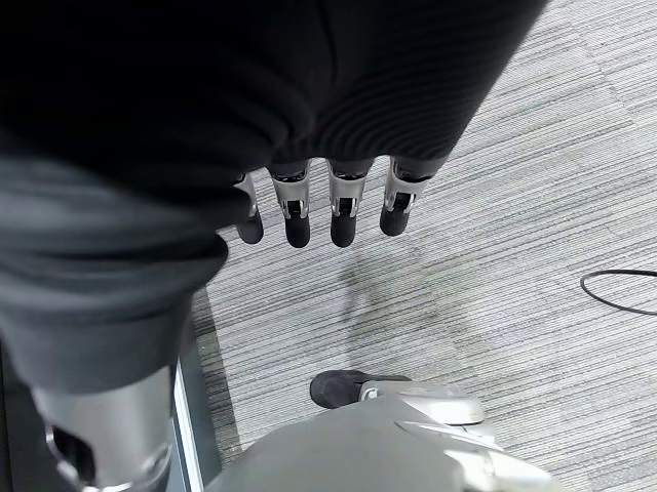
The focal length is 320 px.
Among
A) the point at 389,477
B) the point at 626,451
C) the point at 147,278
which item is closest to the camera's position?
the point at 147,278

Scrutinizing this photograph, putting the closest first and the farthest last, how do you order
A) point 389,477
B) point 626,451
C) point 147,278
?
point 147,278
point 389,477
point 626,451

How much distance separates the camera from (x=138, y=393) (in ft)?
0.247

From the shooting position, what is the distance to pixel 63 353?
6.4cm

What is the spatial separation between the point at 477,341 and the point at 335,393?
255 mm

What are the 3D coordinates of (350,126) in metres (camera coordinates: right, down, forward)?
(0.009, -0.034, 0.082)

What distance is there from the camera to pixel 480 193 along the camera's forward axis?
0.585 metres

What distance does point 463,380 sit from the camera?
21.27 inches

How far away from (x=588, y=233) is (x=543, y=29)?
402 mm

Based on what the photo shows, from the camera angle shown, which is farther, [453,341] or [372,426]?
[453,341]

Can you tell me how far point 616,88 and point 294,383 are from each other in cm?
77.8

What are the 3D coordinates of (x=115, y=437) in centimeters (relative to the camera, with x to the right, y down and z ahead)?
(-4.8, 4.2, 7.9)

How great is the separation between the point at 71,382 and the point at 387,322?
21.26 inches

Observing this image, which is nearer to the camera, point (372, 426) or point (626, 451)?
point (372, 426)

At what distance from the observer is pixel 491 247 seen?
1.858 feet

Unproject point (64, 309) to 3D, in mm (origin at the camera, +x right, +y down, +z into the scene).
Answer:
(-46, 9, 61)

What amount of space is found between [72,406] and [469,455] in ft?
0.564

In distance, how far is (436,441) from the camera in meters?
0.181

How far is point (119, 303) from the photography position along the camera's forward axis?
6.3 centimetres

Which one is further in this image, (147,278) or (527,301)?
(527,301)

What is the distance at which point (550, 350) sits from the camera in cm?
53.3

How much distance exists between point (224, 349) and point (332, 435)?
1.483ft

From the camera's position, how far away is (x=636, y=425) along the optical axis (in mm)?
501
